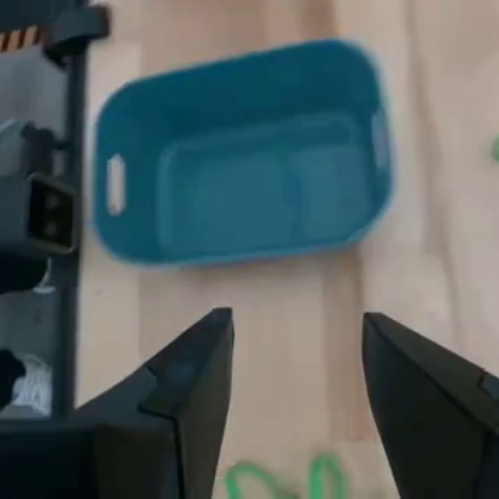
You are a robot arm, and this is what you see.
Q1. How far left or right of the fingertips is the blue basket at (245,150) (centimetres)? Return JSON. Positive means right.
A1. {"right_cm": -1.9}

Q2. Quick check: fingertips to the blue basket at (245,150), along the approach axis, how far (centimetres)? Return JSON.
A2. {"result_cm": 19.5}

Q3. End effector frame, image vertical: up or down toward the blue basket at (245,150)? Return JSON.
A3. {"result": "up"}

